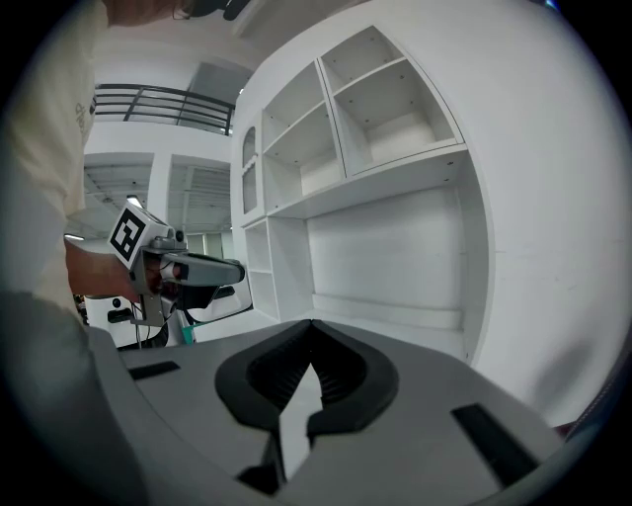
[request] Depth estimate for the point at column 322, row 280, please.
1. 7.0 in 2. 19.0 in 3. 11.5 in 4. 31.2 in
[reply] 4.
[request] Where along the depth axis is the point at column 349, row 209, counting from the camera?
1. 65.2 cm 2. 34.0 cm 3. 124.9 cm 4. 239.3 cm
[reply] 1.
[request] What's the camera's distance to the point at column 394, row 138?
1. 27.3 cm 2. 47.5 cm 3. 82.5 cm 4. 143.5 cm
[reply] 2.
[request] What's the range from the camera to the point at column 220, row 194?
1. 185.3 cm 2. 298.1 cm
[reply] 2.
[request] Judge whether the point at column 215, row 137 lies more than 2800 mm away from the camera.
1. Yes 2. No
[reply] 2.
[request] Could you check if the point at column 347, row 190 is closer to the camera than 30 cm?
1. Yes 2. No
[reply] 2.
